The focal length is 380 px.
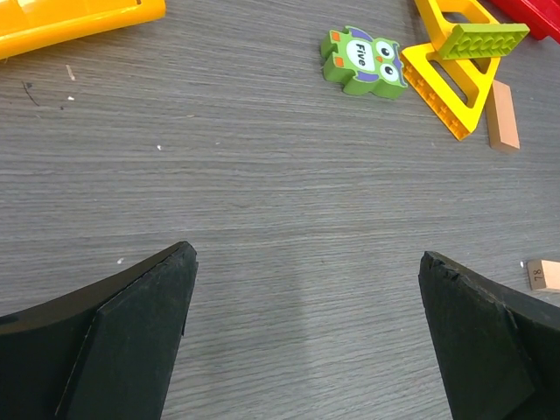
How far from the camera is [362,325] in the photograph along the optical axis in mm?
246

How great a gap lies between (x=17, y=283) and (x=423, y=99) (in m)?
0.326

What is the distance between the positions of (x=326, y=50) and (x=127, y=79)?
0.153m

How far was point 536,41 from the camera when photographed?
1.452 feet

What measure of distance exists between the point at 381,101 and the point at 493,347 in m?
0.268

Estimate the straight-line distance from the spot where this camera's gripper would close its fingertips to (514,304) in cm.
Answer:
7.9

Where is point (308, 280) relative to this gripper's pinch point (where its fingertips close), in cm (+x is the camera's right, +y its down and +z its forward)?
(0.8, 2.7, 9.5)

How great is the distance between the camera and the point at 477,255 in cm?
29.8

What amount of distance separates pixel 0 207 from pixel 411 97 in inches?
12.11

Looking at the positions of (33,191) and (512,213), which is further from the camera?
(512,213)

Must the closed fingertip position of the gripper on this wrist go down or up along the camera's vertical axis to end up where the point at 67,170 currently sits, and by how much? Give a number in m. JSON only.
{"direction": "up", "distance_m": 0.041}

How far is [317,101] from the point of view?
0.964 ft

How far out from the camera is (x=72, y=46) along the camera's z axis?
24.4cm

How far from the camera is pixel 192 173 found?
0.242 m

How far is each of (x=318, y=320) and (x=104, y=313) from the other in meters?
0.169

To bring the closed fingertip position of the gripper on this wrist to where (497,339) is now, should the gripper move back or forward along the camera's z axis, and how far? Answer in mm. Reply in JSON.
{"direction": "back", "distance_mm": 67}

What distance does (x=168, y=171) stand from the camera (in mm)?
238

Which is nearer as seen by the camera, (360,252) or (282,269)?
(282,269)

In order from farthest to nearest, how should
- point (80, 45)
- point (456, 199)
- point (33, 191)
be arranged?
point (456, 199), point (80, 45), point (33, 191)

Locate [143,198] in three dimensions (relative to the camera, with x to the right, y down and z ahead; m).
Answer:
(-0.079, -0.007, 0.228)

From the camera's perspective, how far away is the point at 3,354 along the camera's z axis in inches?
2.38

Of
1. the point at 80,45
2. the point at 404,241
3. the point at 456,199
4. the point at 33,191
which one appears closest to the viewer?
the point at 33,191

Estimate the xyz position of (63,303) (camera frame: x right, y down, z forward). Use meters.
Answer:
(-0.050, 0.022, 0.092)

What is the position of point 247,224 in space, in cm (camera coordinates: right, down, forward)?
(-2.0, 0.9, 24.3)

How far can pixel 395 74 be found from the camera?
0.307 metres

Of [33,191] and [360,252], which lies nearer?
[33,191]

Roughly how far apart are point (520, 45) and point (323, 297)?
1.335ft
